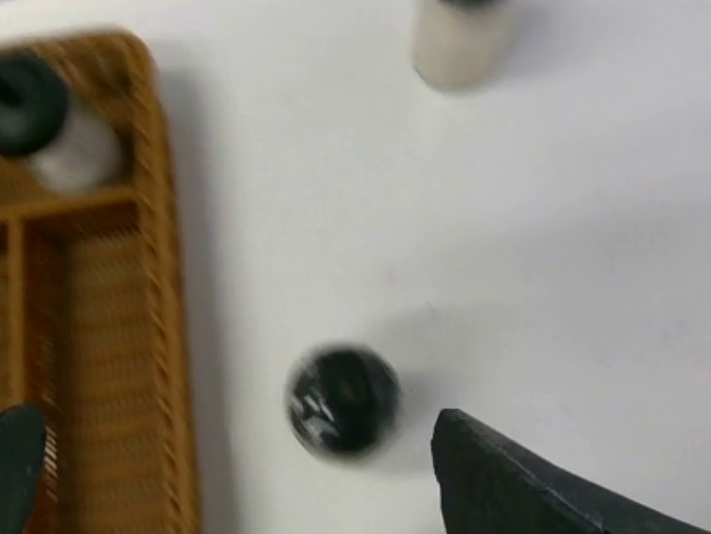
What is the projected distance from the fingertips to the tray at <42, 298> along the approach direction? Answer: 239 millimetres
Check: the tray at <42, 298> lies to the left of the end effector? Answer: yes
